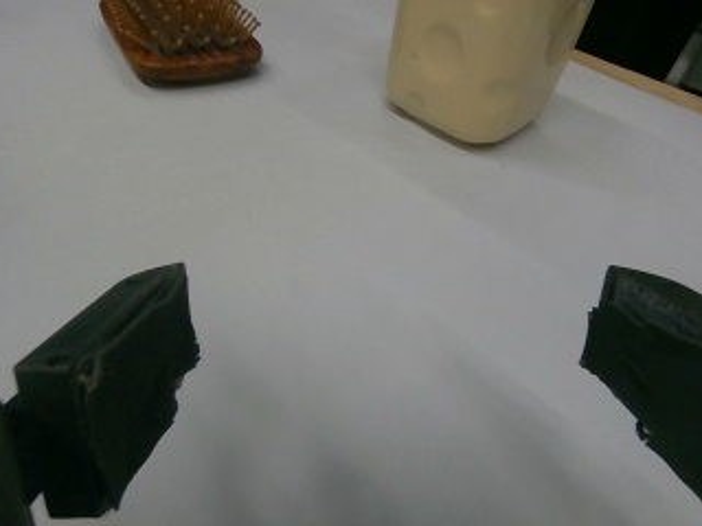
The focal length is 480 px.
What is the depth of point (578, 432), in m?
0.155
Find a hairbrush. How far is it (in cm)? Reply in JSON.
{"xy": [185, 40], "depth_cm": 27.9}
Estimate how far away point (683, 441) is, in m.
0.071
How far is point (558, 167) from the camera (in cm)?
27.0
